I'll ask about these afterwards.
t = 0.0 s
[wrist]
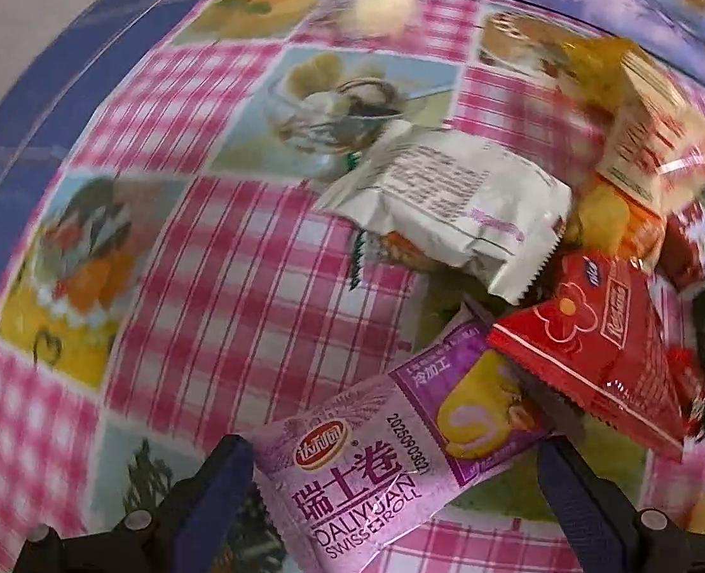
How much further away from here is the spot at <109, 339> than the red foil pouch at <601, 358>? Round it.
6cm
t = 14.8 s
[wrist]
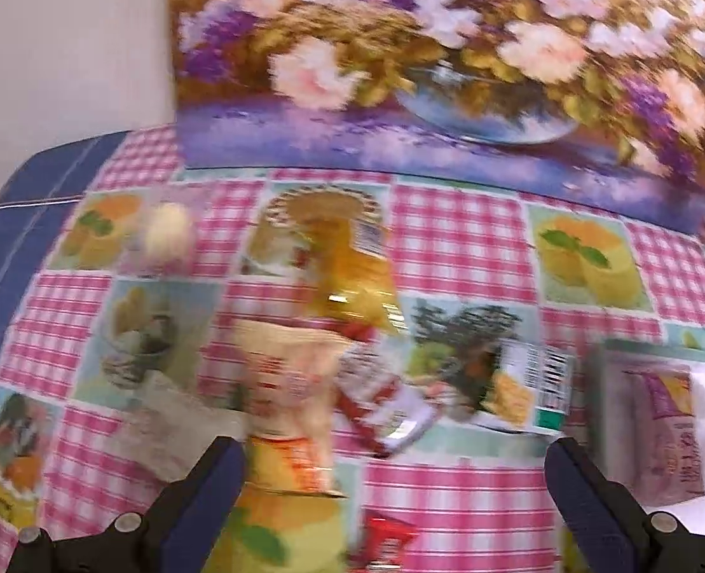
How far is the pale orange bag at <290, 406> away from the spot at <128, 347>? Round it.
17cm
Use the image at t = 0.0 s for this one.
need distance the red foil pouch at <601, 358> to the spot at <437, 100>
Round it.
16cm
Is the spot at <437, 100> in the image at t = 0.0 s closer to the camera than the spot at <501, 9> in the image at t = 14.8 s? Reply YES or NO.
YES
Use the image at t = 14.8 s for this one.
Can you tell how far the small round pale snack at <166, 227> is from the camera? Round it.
30cm
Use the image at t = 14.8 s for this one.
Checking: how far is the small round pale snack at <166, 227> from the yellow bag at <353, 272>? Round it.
17cm
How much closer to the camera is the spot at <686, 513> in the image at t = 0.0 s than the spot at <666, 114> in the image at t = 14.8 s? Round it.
16cm
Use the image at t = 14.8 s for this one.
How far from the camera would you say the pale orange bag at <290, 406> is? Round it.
19cm
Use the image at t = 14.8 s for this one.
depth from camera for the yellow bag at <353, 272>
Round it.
24cm
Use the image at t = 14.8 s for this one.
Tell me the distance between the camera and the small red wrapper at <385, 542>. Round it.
18cm
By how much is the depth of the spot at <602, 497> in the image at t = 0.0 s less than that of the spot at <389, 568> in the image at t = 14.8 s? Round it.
11cm
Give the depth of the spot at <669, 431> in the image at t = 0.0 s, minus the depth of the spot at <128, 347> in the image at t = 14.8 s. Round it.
-19cm
